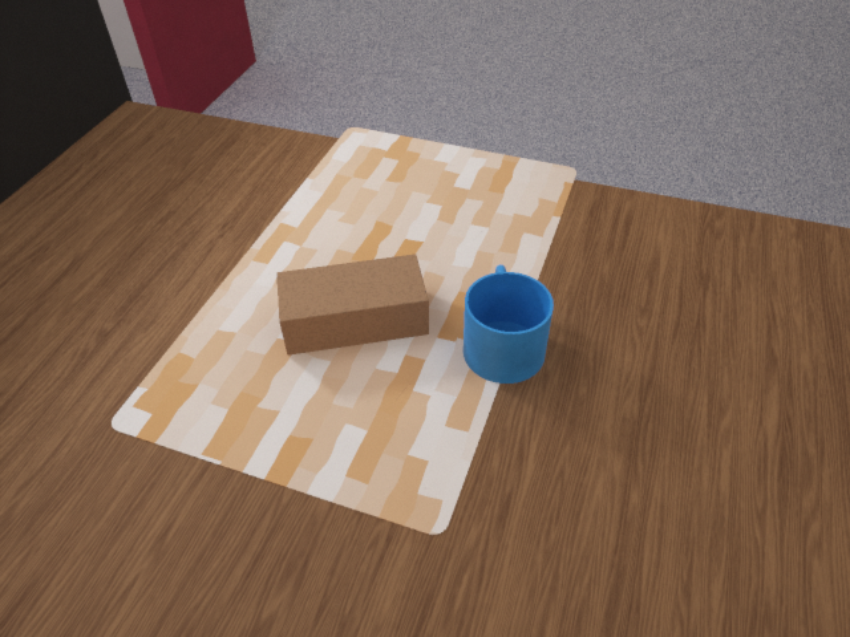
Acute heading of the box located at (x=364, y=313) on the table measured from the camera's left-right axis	11°
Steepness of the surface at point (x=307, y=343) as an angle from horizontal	90°
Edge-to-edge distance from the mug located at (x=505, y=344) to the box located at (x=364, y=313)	41 mm
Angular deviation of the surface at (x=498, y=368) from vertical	0°
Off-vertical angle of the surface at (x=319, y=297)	90°
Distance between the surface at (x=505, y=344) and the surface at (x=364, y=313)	157 mm
